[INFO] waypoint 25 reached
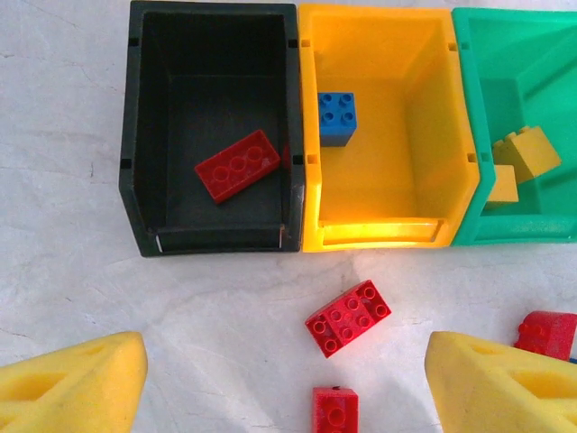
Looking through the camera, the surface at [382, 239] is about 27.5 cm away.
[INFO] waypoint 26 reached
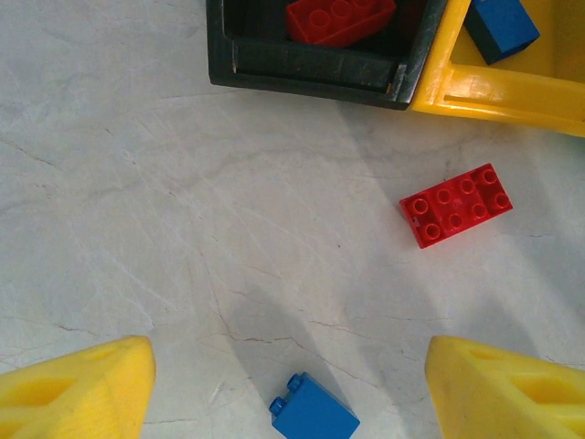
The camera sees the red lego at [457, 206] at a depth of 21.4 cm.
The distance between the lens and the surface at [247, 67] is 20.5 cm.
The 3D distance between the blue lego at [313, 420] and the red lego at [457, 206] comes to 14.8 cm.
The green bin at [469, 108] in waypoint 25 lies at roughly 25.5 cm from the camera.
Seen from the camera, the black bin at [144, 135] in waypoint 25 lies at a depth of 24.9 cm.
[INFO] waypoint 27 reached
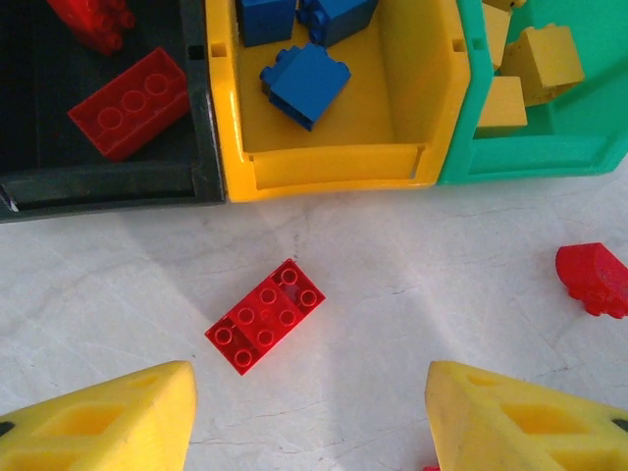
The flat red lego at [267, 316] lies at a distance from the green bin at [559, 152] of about 19.8 cm.
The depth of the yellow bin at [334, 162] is 20.5 cm.
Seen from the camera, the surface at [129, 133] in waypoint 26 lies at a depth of 23.1 cm.
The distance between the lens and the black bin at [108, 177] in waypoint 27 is 19.1 cm.
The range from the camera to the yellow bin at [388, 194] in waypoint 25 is 31.7 cm.
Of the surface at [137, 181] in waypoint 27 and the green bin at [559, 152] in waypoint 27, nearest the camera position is the surface at [137, 181] in waypoint 27.
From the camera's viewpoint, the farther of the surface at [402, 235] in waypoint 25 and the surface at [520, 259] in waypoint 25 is the surface at [520, 259] in waypoint 25.
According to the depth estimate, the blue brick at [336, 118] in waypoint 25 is 28.6 cm from the camera.
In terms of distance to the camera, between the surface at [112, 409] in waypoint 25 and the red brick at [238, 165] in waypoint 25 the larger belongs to the red brick at [238, 165] in waypoint 25.
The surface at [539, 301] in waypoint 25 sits 31.1 cm from the camera.
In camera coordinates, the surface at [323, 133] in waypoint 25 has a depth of 29.3 cm.
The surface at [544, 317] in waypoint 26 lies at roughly 22.7 cm from the camera.
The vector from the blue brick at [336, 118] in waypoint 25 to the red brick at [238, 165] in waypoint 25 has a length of 8.9 cm.
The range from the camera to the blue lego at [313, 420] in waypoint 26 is 19.5 cm.
